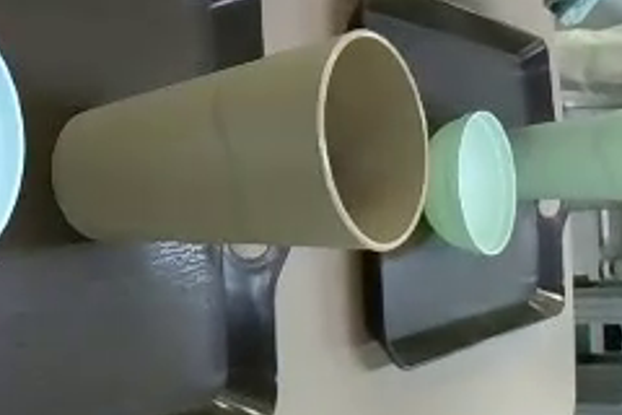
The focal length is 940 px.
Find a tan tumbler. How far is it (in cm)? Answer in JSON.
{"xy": [294, 149], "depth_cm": 33.9}
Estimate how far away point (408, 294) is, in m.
0.716
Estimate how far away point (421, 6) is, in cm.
71.7
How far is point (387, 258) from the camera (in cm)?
69.2
